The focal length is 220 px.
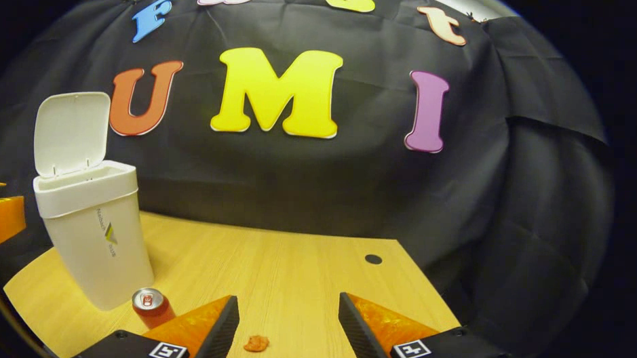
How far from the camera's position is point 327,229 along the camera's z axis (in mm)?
704

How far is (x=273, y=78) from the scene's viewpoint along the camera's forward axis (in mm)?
566

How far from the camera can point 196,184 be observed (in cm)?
61.2

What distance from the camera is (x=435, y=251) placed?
0.73 meters

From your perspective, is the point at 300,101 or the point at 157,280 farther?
the point at 300,101

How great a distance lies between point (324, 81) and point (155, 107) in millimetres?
547

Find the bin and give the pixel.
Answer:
(91, 240)

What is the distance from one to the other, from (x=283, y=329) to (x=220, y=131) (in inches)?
23.34

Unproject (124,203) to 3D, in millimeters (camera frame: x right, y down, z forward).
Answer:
(-327, 35, 259)

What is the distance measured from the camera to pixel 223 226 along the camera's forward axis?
0.66 m

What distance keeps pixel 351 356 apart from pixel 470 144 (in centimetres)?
79.8

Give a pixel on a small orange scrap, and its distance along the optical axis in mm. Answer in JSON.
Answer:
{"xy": [256, 343], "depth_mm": 249}

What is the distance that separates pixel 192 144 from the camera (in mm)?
581

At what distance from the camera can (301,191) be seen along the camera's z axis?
2.136 ft

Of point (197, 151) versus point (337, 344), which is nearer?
point (337, 344)

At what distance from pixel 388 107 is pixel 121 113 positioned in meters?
0.91

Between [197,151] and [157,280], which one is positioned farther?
[197,151]

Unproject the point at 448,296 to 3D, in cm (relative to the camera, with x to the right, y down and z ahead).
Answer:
(60.5, 55.1, 70.0)

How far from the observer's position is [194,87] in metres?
0.55
